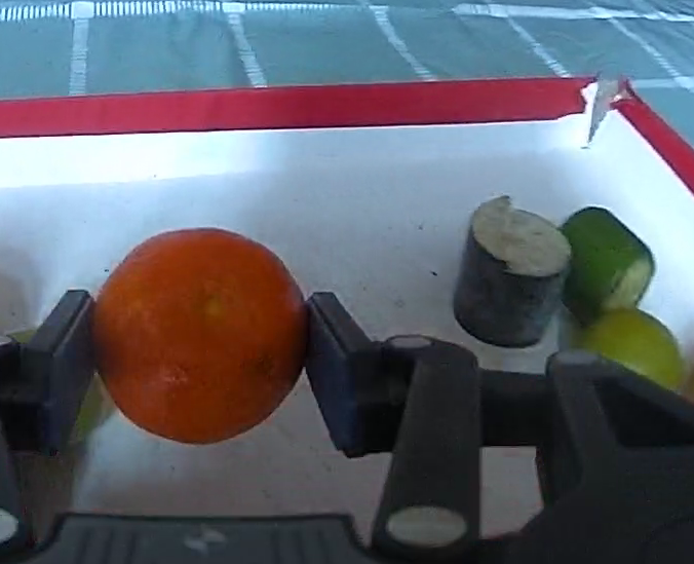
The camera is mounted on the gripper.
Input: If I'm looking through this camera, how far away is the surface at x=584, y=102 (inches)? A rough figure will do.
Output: 13 inches
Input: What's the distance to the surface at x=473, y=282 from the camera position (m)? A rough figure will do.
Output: 0.24 meters
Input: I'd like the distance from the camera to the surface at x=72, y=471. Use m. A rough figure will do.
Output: 0.19 meters
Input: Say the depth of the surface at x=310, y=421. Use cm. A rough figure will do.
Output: 21 centimeters
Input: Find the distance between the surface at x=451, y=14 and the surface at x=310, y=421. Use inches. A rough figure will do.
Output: 13 inches
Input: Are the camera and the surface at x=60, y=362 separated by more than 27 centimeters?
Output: No
